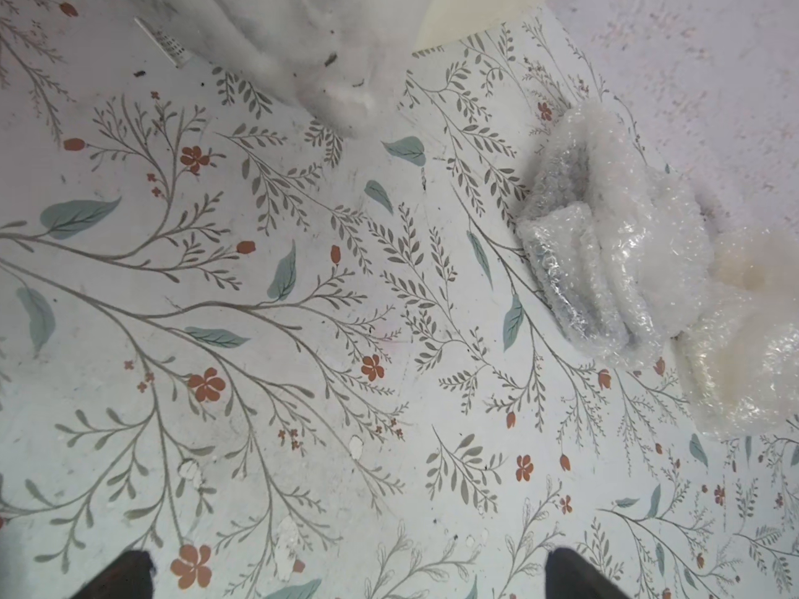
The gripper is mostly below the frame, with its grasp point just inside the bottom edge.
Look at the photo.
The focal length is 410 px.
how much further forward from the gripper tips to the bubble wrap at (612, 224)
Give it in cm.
Estimated 20.4 cm.
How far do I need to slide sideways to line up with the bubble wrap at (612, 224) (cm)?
Best guess: 15.6 cm right.
